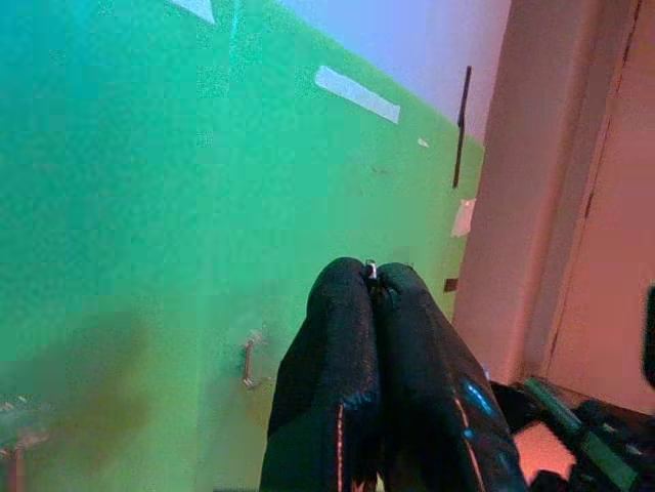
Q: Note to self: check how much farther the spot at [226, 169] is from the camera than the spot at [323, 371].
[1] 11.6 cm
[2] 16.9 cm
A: [1] 11.6 cm
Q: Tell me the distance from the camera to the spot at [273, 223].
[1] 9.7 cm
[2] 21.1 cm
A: [2] 21.1 cm
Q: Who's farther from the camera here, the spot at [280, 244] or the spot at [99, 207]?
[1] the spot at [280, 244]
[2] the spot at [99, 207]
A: [1] the spot at [280, 244]
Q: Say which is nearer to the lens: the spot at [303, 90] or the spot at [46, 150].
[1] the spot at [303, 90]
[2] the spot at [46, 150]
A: [2] the spot at [46, 150]
